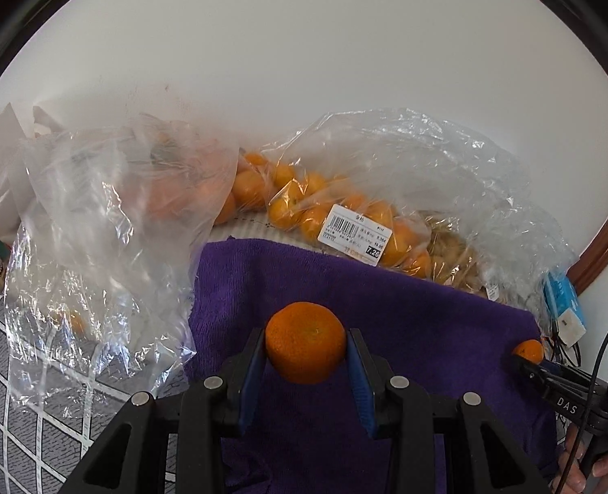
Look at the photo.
In the comparison between the purple towel at (411, 335) and the spot at pixel (259, 295), the closer to the camera is the spot at pixel (259, 295).
Of the mandarin at (305, 341) and the price label at (342, 217), the camera is farther from the price label.
When the spot at pixel (402, 153) and the spot at pixel (253, 465) are compared by camera distance, the farther is the spot at pixel (402, 153).
The spot at pixel (99, 220) appears at a camera distance of 4.9 inches.
The spot at pixel (462, 405) sits 2.2 inches from the camera.
